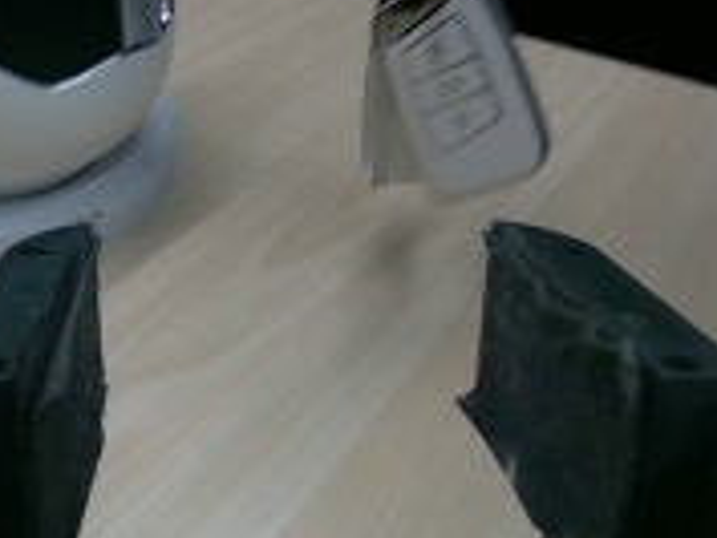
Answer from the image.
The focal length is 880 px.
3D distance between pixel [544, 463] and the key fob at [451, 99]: 18 cm
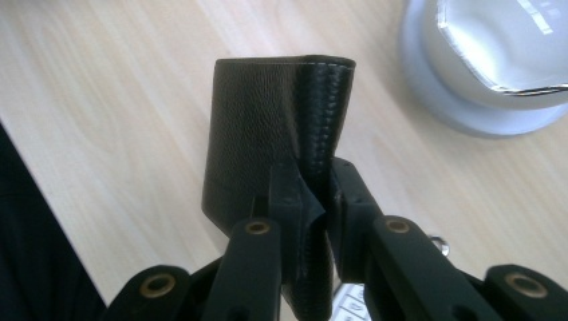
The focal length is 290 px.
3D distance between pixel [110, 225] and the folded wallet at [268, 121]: 18 cm
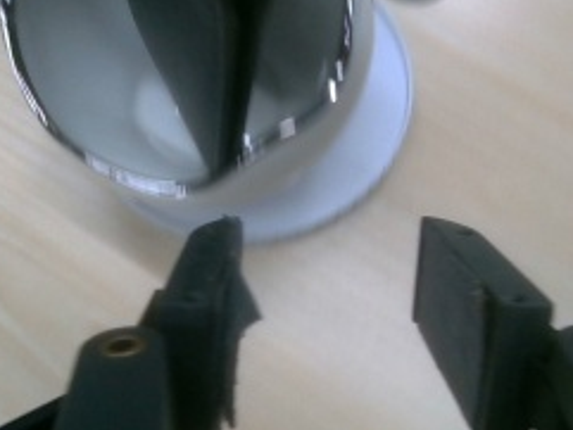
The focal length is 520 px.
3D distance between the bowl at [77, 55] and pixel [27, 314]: 12 cm
